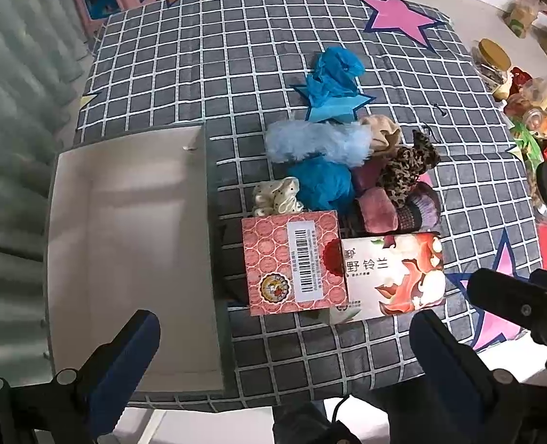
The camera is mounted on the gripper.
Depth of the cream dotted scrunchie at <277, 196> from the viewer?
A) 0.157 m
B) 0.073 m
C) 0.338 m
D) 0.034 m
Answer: C)
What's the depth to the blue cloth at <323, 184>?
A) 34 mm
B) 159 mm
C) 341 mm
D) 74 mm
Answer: C)
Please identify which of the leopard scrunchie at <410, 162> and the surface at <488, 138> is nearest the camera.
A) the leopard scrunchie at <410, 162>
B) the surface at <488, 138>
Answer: A)
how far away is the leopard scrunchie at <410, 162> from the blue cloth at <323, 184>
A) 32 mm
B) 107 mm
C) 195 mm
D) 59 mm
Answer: B)
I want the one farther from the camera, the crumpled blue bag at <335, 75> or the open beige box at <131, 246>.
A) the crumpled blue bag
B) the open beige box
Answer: A)
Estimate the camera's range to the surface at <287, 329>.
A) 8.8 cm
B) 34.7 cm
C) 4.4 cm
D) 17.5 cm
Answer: B)
